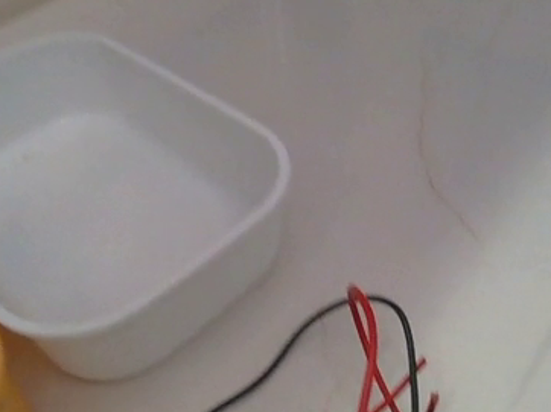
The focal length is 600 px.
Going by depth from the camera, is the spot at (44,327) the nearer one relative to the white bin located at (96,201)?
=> Yes.
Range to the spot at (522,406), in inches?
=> The camera is 10.6 in from the spot at (522,406).
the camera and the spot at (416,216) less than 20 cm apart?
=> No.
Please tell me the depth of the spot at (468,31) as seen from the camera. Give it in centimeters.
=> The spot at (468,31) sits about 50.4 cm away.
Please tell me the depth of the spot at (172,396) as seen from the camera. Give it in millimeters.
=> Roughly 290 mm.
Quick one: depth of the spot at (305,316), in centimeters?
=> Looks like 31.6 cm.
